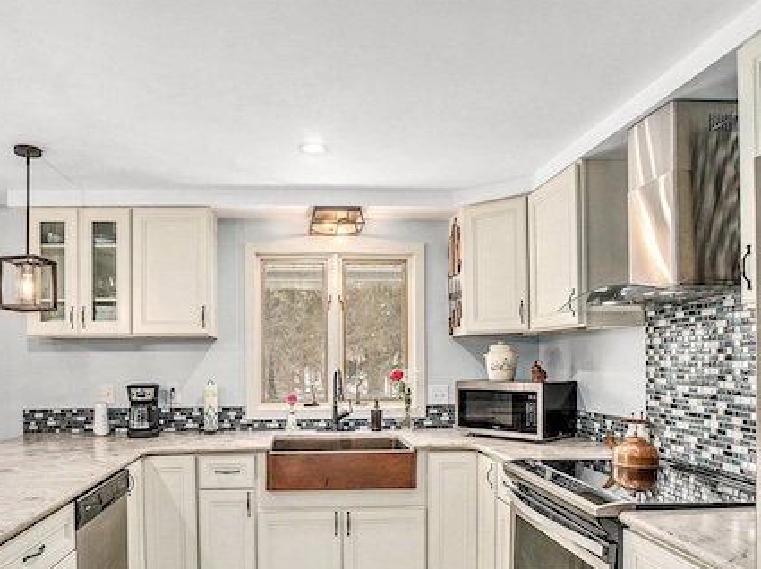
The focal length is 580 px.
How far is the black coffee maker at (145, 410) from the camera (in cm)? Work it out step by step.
Edge pixels: (142, 383), (143, 437)
Physical span ≈ 32.4 cm
Span in pixels = √((143 − 142)² + (437 − 383)²) = 54 px
Depth = focal length × physical span ÷ span in pixels = 580 × 32.4 ÷ 54 = 348.0 cm
